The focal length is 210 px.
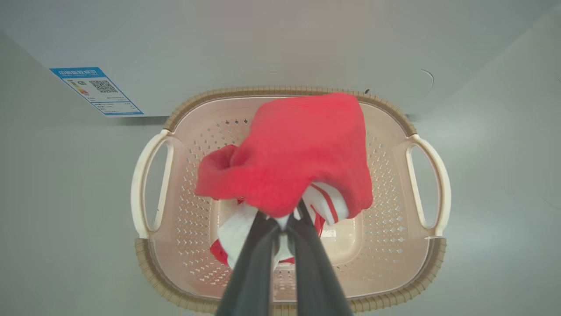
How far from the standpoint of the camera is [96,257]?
27.1cm

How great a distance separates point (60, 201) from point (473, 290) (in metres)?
0.679

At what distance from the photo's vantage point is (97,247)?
0.900ft

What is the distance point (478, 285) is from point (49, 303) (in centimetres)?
66.6

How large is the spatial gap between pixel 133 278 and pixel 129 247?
0.133 ft

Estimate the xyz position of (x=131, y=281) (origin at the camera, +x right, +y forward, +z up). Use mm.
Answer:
(-197, 274, -149)

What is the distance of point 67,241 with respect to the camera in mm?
267

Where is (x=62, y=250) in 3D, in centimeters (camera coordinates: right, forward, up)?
(-28.4, 26.3, -10.8)

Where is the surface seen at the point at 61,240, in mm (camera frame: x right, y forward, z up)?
(-287, 265, -95)

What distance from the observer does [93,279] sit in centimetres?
26.4

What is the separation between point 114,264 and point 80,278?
0.041 meters

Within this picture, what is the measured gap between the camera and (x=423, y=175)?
15.85 inches

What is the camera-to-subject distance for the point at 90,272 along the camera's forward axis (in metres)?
0.265

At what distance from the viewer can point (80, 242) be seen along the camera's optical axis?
10.65 inches

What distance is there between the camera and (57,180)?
0.283 m

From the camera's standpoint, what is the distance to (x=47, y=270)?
25.3 centimetres
